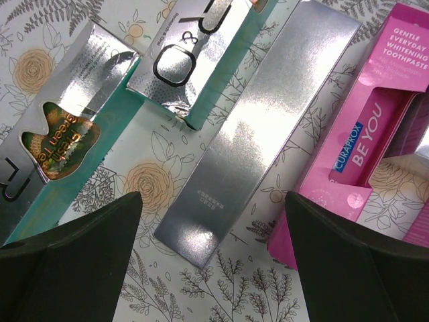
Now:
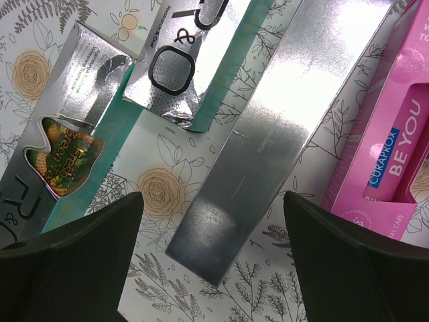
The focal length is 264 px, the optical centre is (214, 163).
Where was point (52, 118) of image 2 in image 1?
[54, 103]
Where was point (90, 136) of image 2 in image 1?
[90, 122]
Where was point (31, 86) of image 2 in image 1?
[31, 80]
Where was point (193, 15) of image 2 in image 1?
[197, 21]
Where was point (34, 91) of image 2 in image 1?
[34, 85]
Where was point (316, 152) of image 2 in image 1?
[297, 153]
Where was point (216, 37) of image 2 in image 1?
[215, 42]
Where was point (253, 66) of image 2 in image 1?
[244, 75]
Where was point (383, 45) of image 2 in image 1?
[353, 65]
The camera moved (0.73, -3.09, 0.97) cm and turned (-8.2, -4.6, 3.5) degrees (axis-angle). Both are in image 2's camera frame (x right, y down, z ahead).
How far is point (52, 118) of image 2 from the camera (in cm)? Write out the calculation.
Match in image 1: (54, 103)
Lens distortion: small
With the camera's turn undone = (54, 103) rotated by (8.2, 4.6, -3.5) degrees = (72, 75)
Disparity in y = 75 - 118 = -43 px
Pixels from centre = 75 - 163 = -88 px
Depth = (focal length × move down - pixels from centre × move ahead) / disparity = (264 × (-3.09) - (-88) × 0.97) / (-43) = (-815.76 - (-85.36)) / (-43) = -730.4 / (-43) = 17.0 cm
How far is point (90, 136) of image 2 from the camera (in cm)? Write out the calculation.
Match in image 1: (90, 122)
Lens distortion: small
With the camera's turn undone = (90, 122) rotated by (8.2, 4.6, -3.5) degrees = (108, 91)
Disparity in y = 91 - 136 = -45 px
Pixels from centre = 91 - 163 = -72 px
Depth = (focal length × move down - pixels from centre × move ahead) / disparity = (264 × (-3.09) - (-72) × 0.97) / (-45) = (-815.76 - (-69.84)) / (-45) = -745.92 / (-45) = 16.6 cm
